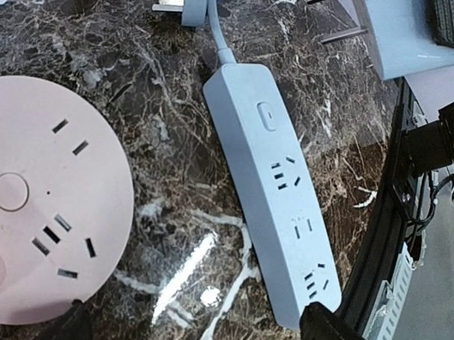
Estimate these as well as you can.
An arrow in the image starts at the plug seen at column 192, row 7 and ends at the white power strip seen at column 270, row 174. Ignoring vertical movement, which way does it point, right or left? Right
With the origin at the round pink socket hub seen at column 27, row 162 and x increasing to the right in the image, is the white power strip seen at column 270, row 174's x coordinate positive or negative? Positive
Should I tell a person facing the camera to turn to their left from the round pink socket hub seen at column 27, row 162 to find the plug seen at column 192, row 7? Yes
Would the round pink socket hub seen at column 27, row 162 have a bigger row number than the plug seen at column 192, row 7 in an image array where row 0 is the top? Yes
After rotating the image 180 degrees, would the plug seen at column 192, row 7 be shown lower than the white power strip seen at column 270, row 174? Yes
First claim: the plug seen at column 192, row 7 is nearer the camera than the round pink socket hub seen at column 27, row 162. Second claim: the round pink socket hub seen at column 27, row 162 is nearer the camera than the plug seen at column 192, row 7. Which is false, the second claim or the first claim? The first claim
